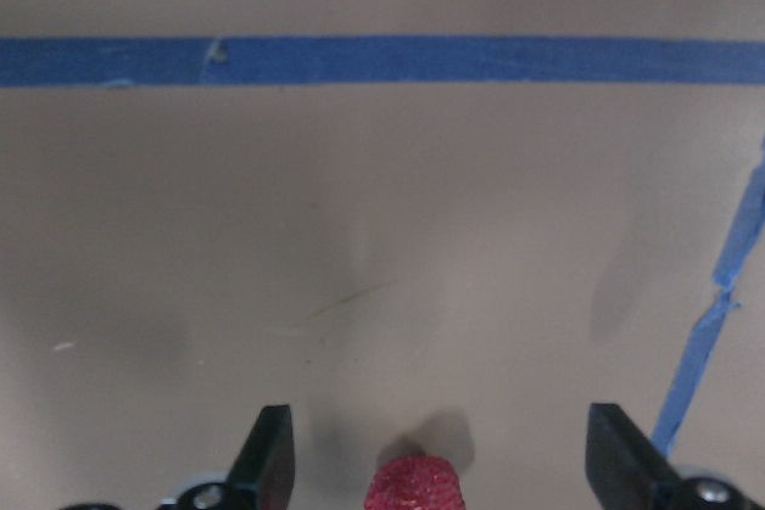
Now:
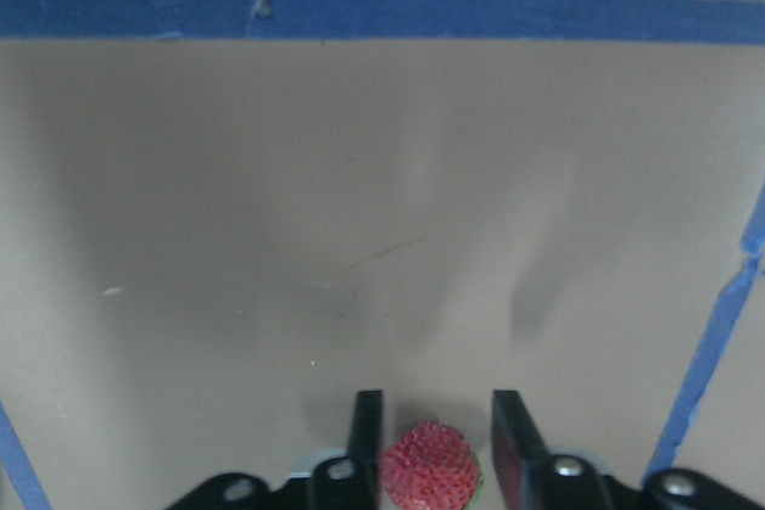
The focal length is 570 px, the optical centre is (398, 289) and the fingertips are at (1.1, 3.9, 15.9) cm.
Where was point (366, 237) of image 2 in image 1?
[332, 283]
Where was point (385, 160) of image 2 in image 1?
[350, 205]
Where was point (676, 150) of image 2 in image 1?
[646, 189]
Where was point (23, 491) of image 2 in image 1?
out of view
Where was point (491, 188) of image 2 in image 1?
[462, 230]
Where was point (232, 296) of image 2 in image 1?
[192, 346]
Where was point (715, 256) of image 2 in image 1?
[687, 291]
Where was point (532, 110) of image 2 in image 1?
[502, 152]
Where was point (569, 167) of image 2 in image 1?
[540, 209]
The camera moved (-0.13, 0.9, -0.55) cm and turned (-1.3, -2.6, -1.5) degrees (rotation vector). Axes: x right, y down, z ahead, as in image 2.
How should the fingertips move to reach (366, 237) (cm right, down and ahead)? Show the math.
Match in image 1: (332, 283)
Lens distortion: small
With the camera's turn undone = (332, 283) rotated by (1.3, 2.6, 1.5) degrees = (358, 269)
Shift in y = 269 - 237 = 32 px
Pixels from centre = 269 - 289 = -20 px
Depth = (focal length × move down - pixels from centre × move ahead) / shift = (570 × 0.9 - (-20) × (-0.55)) / 32 = (513 - 11) / 32 = 502 / 32 = 15.7 cm
Right of the camera = (x - centre x) × depth / focal length = (366 - 398) × 15.7 / 570 = -0.9 cm
Down from the camera = (y - centre y) × depth / focal length = (237 - 289) × 15.7 / 570 = -1.4 cm
Offset = (right, down, depth) - fingertips = (-0.9, -1.4, 15.7) - (1.1, 3.9, 15.9) = (-2.0, -5.3, -0.2) cm
Between the fingers? no
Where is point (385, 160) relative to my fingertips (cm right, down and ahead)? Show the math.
Match in image 1: (350, 205)
Lens distortion: small
With the camera's turn undone = (350, 205) rotated by (1.3, 2.6, 1.5) degrees = (378, 191)
Shift in y = 191 - 160 = 31 px
Pixels from centre = 191 - 289 = -98 px
Depth = (focal length × move down - pixels from centre × move ahead) / shift = (570 × 0.9 - (-98) × (-0.55)) / 31 = (513 - 53.9) / 31 = 459.1 / 31 = 14.8 cm
Right of the camera = (x - centre x) × depth / focal length = (385 - 398) × 14.8 / 570 = -0.3 cm
Down from the camera = (y - centre y) × depth / focal length = (160 - 289) × 14.8 / 570 = -3.3 cm
Offset = (right, down, depth) - fingertips = (-0.3, -3.3, 14.8) - (1.1, 3.9, 15.9) = (-1.4, -7.2, -1.1) cm
Between the fingers? no
